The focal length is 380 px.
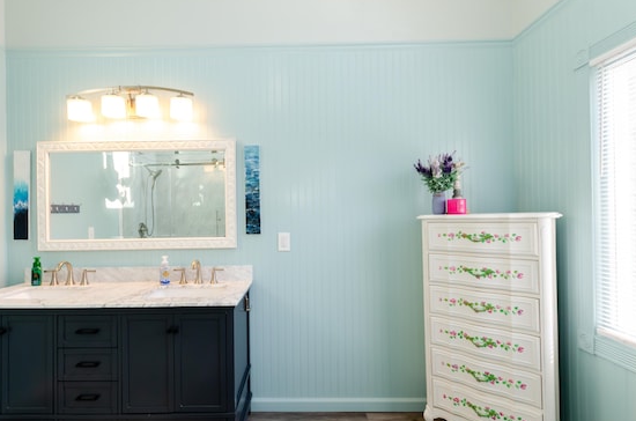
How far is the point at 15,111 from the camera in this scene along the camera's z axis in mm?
2596

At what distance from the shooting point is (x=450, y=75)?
273 centimetres

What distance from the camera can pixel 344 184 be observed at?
268 centimetres

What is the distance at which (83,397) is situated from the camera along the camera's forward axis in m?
1.94

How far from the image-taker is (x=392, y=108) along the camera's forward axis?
2706mm

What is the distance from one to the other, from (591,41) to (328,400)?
2.63 meters

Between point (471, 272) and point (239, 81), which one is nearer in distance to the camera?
point (471, 272)

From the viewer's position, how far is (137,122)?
2.63 m

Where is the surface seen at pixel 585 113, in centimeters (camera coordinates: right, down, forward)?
(140, -51, 209)

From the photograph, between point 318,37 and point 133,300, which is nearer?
point 133,300

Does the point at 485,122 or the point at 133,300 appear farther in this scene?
the point at 485,122

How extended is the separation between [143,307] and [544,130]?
2.55 m

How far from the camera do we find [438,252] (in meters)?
2.28

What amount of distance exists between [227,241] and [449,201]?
1.48 meters

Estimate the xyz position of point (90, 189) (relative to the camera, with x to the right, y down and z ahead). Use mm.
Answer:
(-1588, -148, 2582)

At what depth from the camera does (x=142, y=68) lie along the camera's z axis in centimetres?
265

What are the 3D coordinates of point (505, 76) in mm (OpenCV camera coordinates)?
(1299, -925, 2735)

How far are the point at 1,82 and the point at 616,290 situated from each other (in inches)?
155

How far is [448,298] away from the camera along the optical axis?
223 cm

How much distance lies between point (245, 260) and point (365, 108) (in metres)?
1.36

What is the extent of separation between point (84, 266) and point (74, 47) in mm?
1536
